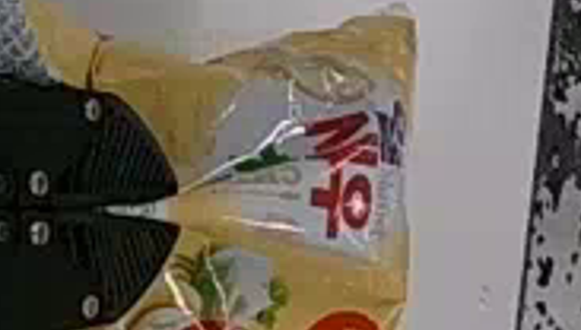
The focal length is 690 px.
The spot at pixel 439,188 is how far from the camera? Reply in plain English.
In camera coordinates, the spot at pixel 439,188 has a depth of 0.396 metres.

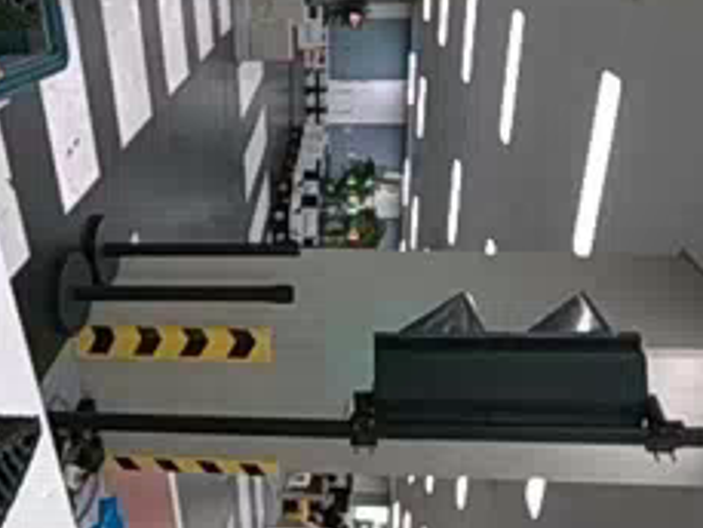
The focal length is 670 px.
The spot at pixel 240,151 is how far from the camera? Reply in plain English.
In camera coordinates, the spot at pixel 240,151 has a depth of 6.731 metres.

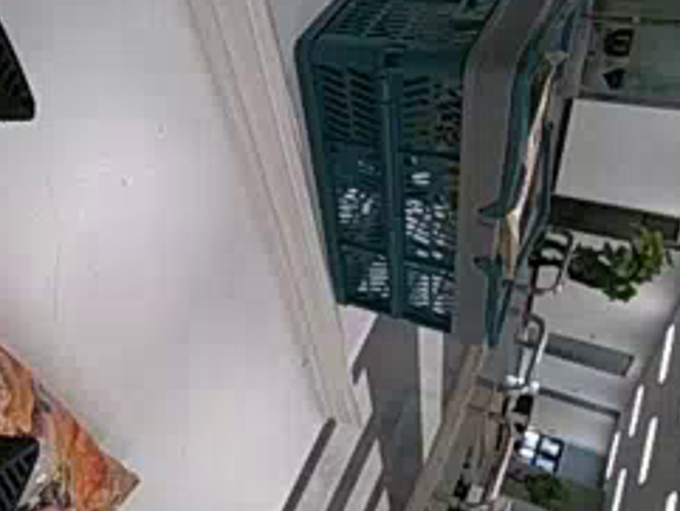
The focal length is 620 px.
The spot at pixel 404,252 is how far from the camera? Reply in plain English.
In camera coordinates, the spot at pixel 404,252 has a depth of 0.554 metres.

